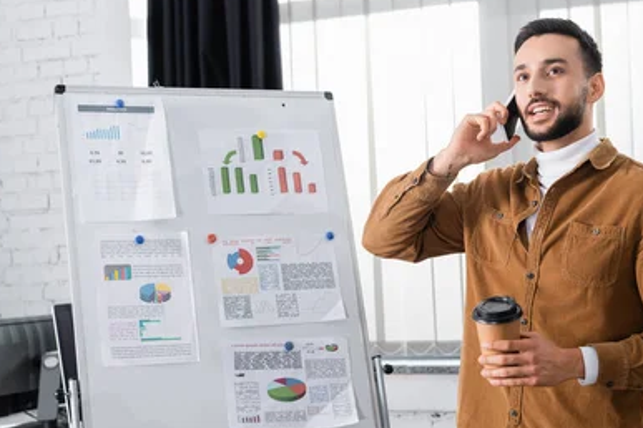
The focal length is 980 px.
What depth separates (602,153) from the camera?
5.94 ft

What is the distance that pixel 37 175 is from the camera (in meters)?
3.93

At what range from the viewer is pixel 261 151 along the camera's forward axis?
2319 millimetres

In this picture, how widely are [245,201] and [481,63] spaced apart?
1329 millimetres

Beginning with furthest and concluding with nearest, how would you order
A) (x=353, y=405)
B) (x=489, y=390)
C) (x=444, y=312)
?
(x=444, y=312)
(x=353, y=405)
(x=489, y=390)

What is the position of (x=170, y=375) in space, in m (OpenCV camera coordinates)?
(-0.32, 0.35, 2.12)

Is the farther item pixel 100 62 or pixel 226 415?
pixel 100 62

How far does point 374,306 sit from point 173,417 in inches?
54.2

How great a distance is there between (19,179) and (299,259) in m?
2.06

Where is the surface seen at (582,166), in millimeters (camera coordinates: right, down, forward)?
(489, -89, 1826)

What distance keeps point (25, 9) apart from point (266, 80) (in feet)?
3.71

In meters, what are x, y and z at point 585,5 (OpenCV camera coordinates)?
(0.86, -0.68, 3.18)

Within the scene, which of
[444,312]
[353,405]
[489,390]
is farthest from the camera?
[444,312]

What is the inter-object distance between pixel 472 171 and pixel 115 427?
1.63 m

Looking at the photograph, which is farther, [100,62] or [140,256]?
[100,62]

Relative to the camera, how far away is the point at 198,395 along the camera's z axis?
6.96ft

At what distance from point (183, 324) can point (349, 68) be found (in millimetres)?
1560

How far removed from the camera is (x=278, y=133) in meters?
2.35

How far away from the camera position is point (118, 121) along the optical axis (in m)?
2.26

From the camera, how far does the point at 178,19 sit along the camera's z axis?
11.8 feet

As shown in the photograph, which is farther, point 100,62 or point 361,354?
point 100,62

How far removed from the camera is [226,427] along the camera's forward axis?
212cm

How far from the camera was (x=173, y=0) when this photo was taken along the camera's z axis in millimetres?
3605
